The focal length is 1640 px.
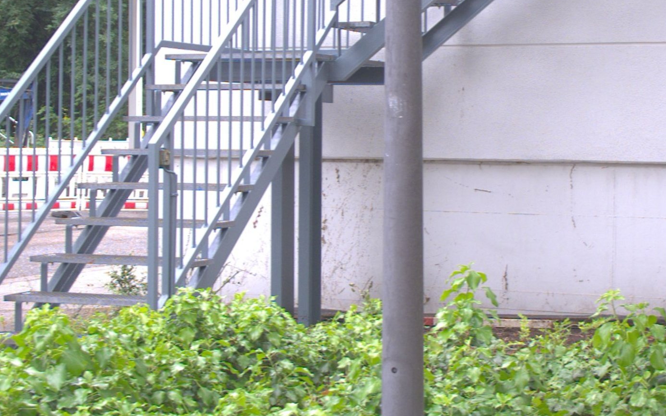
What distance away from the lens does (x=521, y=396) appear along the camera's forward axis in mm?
5533

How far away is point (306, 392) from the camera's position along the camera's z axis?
6.15m

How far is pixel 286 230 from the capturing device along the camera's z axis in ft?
34.5

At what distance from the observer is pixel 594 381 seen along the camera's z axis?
618 centimetres

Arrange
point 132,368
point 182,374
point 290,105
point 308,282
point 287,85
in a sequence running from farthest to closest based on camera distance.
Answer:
point 308,282, point 287,85, point 290,105, point 132,368, point 182,374

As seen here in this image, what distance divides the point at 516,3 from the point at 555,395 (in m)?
4.87

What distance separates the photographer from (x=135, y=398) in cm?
575

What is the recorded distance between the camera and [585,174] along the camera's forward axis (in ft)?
34.5

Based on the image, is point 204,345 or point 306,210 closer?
point 204,345

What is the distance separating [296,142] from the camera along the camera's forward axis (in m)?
9.46

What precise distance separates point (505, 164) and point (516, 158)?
0.09 metres

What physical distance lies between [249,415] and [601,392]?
50.8 inches

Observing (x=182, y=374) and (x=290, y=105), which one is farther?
(x=290, y=105)

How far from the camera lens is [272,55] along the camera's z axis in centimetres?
1116

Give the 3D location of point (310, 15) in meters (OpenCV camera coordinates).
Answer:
(-0.15, -1.31, 11.20)

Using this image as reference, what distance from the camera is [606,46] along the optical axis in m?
10.4

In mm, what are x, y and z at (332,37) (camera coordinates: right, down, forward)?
(-5, -992, 9611)

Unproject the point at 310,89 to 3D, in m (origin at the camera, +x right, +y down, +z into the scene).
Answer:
(-0.13, -0.68, 9.51)

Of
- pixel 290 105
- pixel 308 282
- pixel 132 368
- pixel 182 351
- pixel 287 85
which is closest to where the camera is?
pixel 132 368

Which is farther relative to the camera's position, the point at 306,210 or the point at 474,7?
the point at 306,210

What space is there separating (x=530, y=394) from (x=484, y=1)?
207 inches

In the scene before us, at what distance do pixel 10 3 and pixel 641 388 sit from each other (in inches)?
1376

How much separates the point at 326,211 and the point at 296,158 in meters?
0.40
